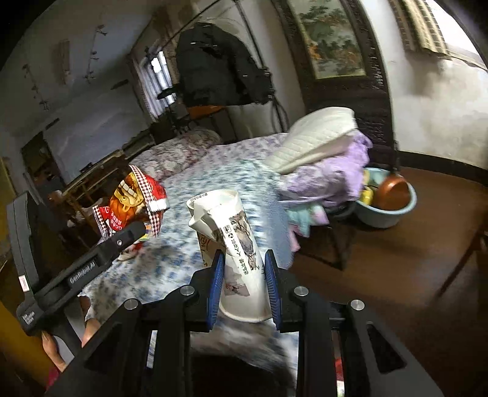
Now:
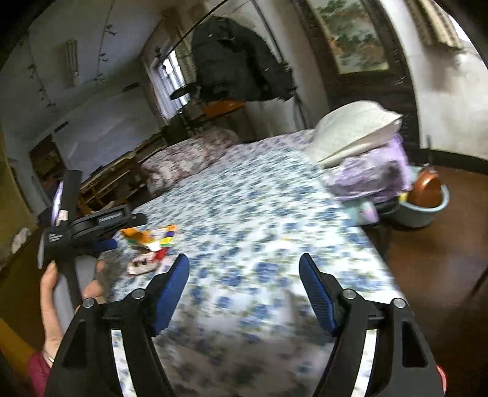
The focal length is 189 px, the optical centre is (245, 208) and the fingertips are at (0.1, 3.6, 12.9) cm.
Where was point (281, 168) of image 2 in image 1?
[232, 180]
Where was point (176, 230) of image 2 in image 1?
[150, 229]
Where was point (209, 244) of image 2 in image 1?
[170, 239]
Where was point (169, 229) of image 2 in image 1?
[146, 227]
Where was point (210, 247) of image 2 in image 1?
[170, 241]
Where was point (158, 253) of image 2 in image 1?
[137, 245]
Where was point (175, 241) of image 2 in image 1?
[149, 236]
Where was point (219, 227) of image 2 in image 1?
[178, 227]
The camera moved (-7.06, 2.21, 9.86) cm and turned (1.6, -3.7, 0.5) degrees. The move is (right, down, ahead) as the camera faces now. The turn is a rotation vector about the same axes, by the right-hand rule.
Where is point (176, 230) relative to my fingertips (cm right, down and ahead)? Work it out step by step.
Same point in image 1: (150, 229)
Lens distortion: too large to triangulate
Estimated depth ≈ 29.2 cm
Right of the camera ≈ -11.2 cm
Down from the camera ≈ 3.7 cm
Offset = (right, down, depth) - fingertips = (-11.2, 3.7, 29.2) - (0.1, 3.6, 12.9) = (-11.3, 0.1, 16.3) cm
Between the fingers? no
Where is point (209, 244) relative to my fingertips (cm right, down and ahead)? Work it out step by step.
Same point in image 1: (170, 239)
Lens distortion: too large to triangulate
Estimated depth ≈ 22.9 cm
Right of the camera ≈ -4.5 cm
Down from the camera ≈ 4.5 cm
Offset = (right, down, depth) - fingertips = (-4.5, 4.5, 22.9) - (0.1, 3.6, 12.9) = (-4.6, 0.9, 10.0) cm
Between the fingers? no
